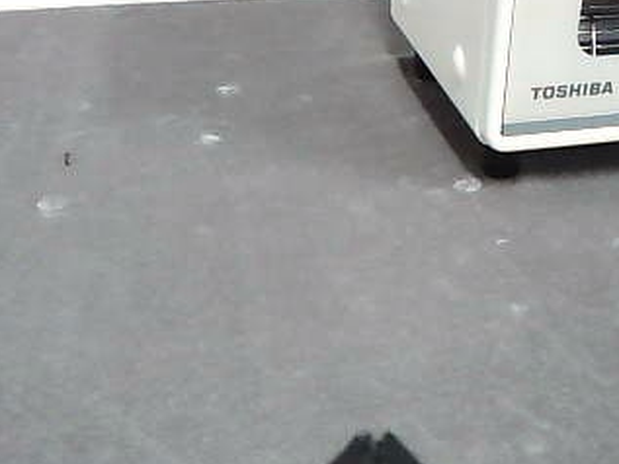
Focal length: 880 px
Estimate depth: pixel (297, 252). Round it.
~0.41 meters
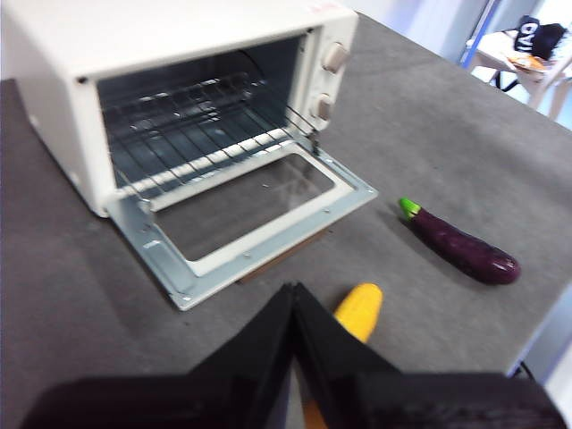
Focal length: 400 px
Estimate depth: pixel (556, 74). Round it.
~1.67 meters
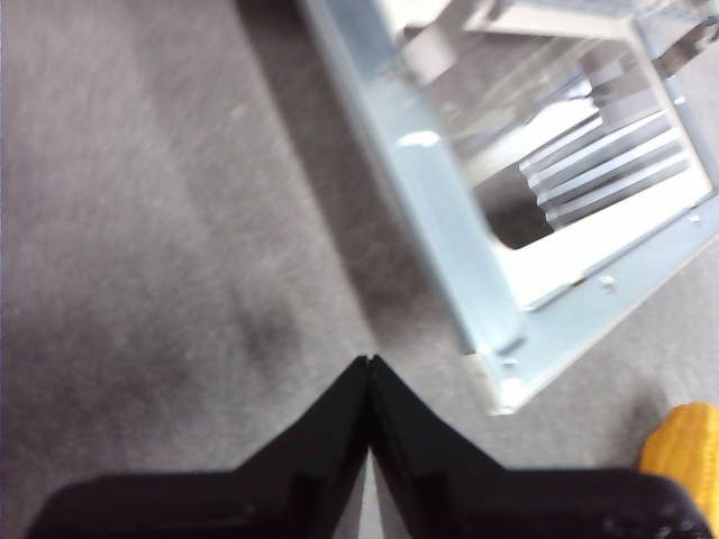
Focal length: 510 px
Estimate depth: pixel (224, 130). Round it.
~0.18 meters
